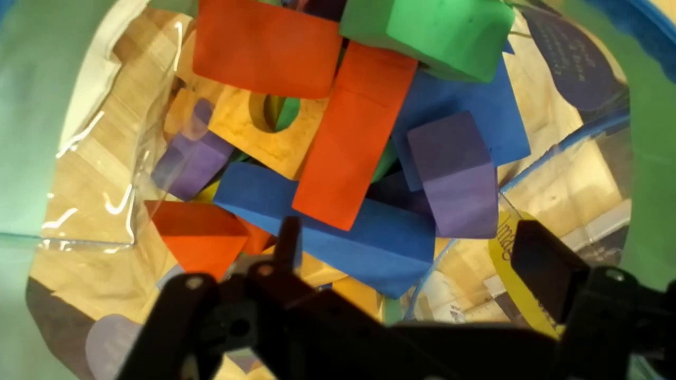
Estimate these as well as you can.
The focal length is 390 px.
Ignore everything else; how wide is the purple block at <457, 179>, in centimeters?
Close to 3.8 centimeters.
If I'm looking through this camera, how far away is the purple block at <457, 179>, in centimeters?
It's 20.3 centimeters away.
